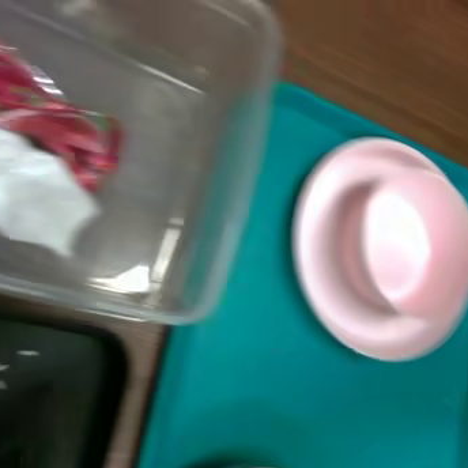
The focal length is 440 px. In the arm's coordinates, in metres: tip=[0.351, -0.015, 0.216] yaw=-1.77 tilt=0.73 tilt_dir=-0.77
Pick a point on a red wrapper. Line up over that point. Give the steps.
Red wrapper: pixel (0, 82)
Spot straight below the gripper: (125, 337)
Gap right in the image ≈ -0.080 m
Gap up in the image ≈ 0.143 m
Image right, in the arm's axes = (cos(yaw), sin(yaw)) = (cos(-1.77), sin(-1.77)) = (-0.198, -0.980)
Image up, in the arm's axes = (-sin(yaw), cos(yaw)) = (0.980, -0.198)
Move = gap right × image right + gap up × image up = -0.080 × (-0.198, -0.980) + 0.143 × (0.980, -0.198) = (0.156, 0.050) m
Goal = tip + move = (0.351, -0.015) + (0.156, 0.050) = (0.507, 0.035) m
Length of the move = √(0.156² + 0.050²) = 0.164 m
Lined up before moving (within 0.02 m)? 0.164 ≥ 0.02, so no
